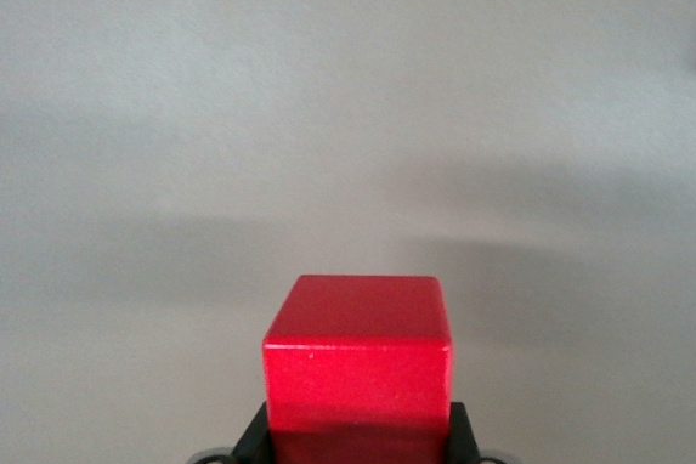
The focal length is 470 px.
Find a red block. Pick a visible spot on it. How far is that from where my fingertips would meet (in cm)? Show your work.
Where the fingertips would meet: pixel (362, 445), depth ≈ 16.4 cm
Red block: pixel (357, 350), depth ≈ 12.1 cm
Ahead = object depth - fingertip depth = 12.1 - 16.4 = -4.3 cm
Right of the fingertips ≈ 0.2 cm
Down from the fingertips ≈ -4.1 cm
Total distance = √(ahead² + right² + down²) = √((-4.3)² + 0.2² + (-4.1)²) = 5.9 cm
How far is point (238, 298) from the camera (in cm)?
33.0
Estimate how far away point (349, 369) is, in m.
0.122
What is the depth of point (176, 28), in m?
0.281
